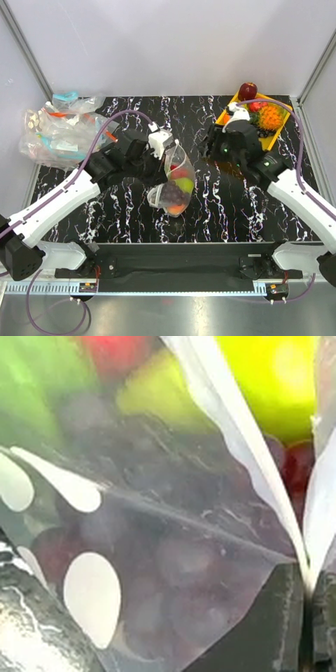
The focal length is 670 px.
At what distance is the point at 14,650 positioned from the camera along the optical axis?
35.1 centimetres

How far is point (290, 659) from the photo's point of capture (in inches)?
3.62

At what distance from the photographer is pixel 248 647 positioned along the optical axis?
0.316 ft

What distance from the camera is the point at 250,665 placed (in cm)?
8.9

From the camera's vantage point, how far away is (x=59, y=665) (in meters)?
0.353

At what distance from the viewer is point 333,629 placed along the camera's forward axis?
0.331 ft
